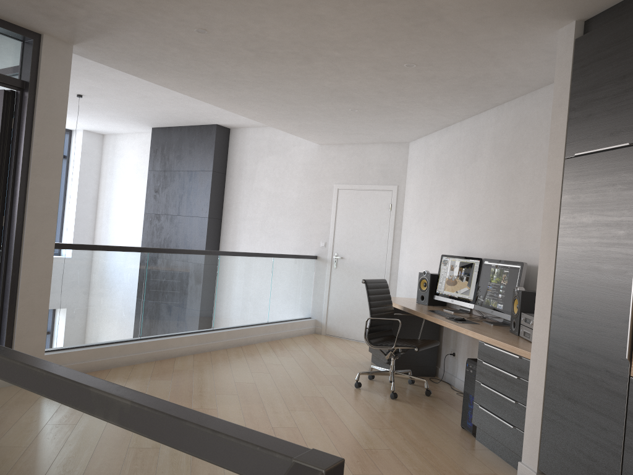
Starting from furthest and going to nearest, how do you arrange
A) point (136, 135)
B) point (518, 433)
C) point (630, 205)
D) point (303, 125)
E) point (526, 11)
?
point (136, 135)
point (303, 125)
point (518, 433)
point (526, 11)
point (630, 205)

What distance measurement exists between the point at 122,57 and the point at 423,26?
2604 millimetres

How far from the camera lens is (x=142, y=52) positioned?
443 cm

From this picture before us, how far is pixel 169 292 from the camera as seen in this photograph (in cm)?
558

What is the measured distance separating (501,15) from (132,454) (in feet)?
10.2

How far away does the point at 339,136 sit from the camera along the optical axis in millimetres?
7218

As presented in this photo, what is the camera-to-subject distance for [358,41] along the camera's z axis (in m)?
3.78

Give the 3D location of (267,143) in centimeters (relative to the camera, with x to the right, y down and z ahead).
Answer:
(-76, -145, 845)

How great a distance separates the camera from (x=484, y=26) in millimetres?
3347

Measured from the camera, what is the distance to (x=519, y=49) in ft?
12.0

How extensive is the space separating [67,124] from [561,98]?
29.3 feet

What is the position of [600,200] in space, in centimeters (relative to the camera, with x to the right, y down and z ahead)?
(147, -19, 283)

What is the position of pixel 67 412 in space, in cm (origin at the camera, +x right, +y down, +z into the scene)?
(-48, 34, 105)

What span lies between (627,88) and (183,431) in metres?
2.76

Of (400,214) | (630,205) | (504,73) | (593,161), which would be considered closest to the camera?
(630,205)

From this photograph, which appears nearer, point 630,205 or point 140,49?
point 630,205

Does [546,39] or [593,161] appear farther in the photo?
[546,39]

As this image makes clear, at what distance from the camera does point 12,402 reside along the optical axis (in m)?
1.16

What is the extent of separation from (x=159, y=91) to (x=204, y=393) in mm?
4088

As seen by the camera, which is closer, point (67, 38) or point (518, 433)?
point (518, 433)

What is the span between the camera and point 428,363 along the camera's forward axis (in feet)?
18.7

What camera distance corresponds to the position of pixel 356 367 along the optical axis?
5.85 m

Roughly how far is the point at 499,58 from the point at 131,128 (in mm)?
7387
